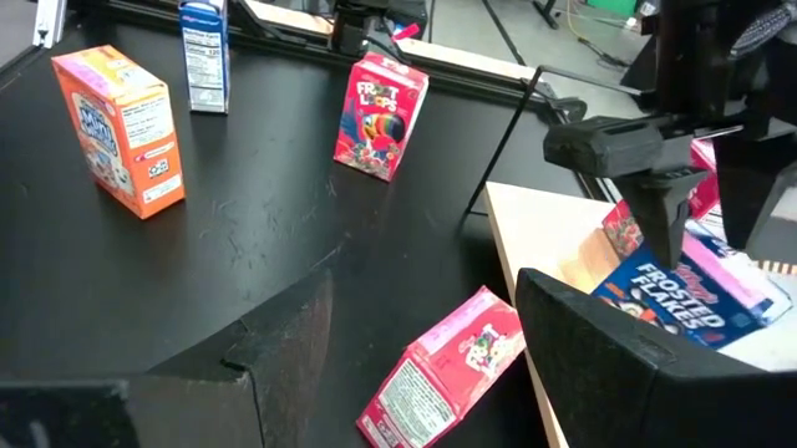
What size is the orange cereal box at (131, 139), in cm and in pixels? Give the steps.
Actual size ≈ 13.5 cm
Edge pixels: (100, 47), (156, 211)
Apparent size = √((156 − 100)² + (211 − 47)²) = 173 px
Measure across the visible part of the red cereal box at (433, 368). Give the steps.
Actual size ≈ 4.0 cm
Edge pixels: (408, 346), (472, 403)
Apparent size = √((472 − 408)² + (403 − 346)²) = 86 px
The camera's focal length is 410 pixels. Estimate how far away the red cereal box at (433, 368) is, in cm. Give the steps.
Depth = focal length × actual size / apparent size = 410 × 4.0 / 86 = 19.1 cm
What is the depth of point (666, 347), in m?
0.07
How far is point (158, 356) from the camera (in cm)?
28.3
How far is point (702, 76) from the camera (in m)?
0.20
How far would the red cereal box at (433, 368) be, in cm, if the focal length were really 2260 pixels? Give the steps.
Depth = focal length × actual size / apparent size = 2260 × 4.0 / 86 = 105.1 cm
